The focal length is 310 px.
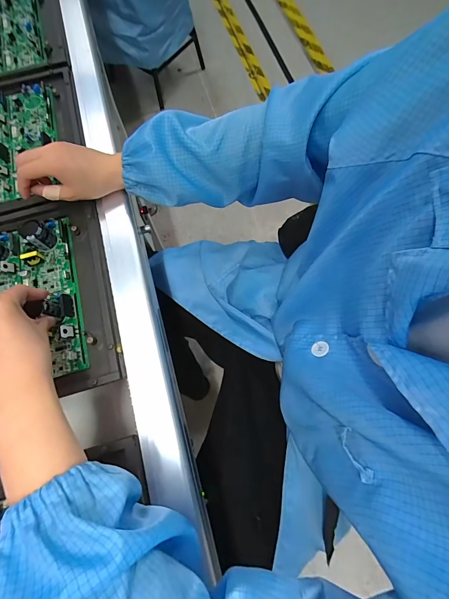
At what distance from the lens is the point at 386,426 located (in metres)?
0.236

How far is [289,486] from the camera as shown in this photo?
482 millimetres

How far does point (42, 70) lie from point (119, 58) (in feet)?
2.886

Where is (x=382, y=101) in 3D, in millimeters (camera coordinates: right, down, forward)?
(134, -171, 254)

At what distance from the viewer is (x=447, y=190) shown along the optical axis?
0.206 m

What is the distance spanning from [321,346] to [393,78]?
0.872ft

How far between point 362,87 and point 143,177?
0.266 m

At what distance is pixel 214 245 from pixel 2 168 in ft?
1.300

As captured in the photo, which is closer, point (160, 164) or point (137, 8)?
point (160, 164)

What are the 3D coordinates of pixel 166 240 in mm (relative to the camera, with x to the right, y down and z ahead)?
(-242, -249, 1215)

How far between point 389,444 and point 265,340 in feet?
0.910

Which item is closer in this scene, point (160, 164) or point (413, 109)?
point (413, 109)

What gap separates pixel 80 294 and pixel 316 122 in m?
0.364

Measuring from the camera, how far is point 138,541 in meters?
0.225

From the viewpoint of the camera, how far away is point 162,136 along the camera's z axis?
0.377 meters

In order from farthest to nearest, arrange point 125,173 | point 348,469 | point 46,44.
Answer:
1. point 46,44
2. point 125,173
3. point 348,469

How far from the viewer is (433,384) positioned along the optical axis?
7.77 inches

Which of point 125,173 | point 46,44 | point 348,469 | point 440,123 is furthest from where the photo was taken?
point 46,44

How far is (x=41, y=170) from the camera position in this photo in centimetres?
36.0

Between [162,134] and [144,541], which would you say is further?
[162,134]

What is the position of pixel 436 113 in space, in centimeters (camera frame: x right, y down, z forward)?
(15.7, -14.1, 22.6)

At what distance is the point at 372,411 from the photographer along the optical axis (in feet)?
0.824

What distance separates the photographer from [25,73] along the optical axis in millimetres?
480
